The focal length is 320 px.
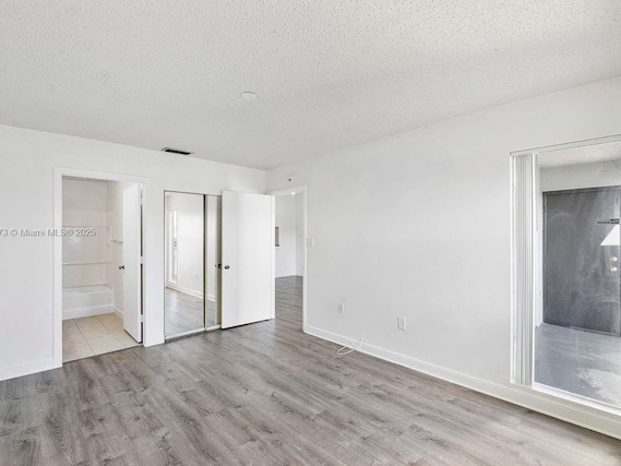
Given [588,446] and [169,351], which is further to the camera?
[169,351]

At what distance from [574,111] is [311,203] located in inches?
117

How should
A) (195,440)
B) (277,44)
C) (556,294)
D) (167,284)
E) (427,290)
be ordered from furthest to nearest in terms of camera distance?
1. (167,284)
2. (427,290)
3. (556,294)
4. (195,440)
5. (277,44)

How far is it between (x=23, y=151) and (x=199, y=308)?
122 inches

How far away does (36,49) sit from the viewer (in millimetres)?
1905

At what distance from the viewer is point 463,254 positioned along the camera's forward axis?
303cm

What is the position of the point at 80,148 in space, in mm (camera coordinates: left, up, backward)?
(2599, 948, -3643)

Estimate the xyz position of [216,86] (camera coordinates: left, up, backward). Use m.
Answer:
(0.70, 1.09, -2.40)

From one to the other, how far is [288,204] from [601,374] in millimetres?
9097

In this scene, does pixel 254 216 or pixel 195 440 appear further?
pixel 254 216

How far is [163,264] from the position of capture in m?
4.26

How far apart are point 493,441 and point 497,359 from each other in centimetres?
77

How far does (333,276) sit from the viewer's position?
4.31m

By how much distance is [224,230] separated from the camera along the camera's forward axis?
4.77 meters

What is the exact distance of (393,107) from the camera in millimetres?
2838

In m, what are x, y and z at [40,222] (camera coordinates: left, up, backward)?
(2.83, 0.11, -3.38)

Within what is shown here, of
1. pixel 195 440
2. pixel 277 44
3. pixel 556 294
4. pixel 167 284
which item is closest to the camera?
pixel 277 44

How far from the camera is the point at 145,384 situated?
9.98ft

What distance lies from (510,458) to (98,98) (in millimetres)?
3920

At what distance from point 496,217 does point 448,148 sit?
2.63 ft

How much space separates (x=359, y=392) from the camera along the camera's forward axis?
2.90m

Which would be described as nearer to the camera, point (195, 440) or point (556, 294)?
point (195, 440)

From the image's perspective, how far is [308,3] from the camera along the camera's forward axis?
1.54 m
